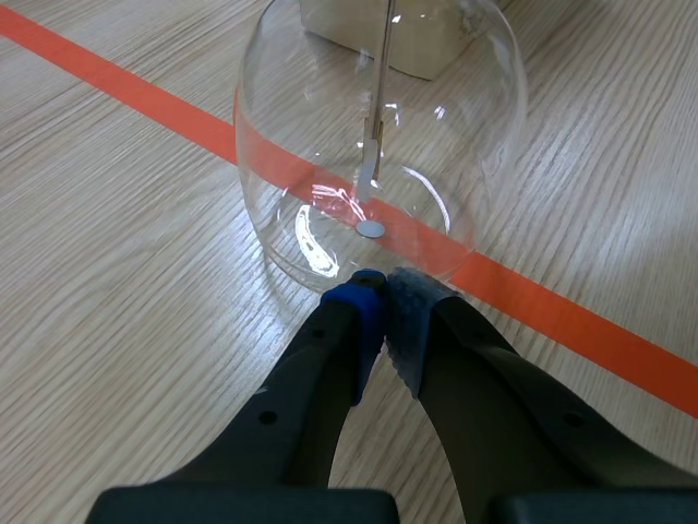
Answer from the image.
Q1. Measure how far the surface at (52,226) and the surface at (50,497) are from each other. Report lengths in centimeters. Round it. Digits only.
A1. 11

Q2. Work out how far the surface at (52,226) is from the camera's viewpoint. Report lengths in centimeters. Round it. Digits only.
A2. 18

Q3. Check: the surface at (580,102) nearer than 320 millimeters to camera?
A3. yes

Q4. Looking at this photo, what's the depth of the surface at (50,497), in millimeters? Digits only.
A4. 130

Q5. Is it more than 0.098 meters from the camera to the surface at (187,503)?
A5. no

